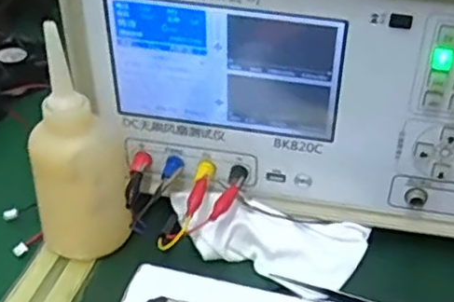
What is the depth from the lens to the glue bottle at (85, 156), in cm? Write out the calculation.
Edges: (52, 21), (92, 261)
Real size across the view ≈ 16.6 cm
Size in the image = √((92 - 52)² + (261 - 21)²) = 243 px
Focal length ≈ 610 px
Distance from the camera = focal length × real size / size in the image = 610 × 16.6 / 243 = 41.7 cm
